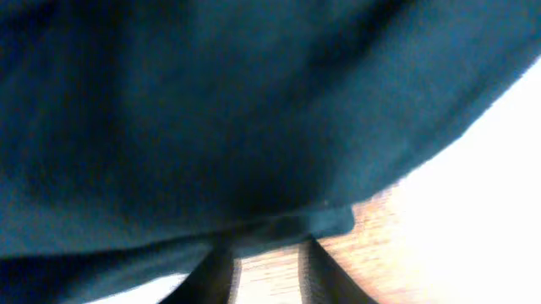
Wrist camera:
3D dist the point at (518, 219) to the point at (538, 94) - 1.6 in
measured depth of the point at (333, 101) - 2.9 in
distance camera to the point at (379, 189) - 3.3 in
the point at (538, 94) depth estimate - 2.7 in
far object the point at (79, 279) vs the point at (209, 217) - the point at (79, 279)
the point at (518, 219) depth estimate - 3.4 in
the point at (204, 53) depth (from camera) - 2.9 in
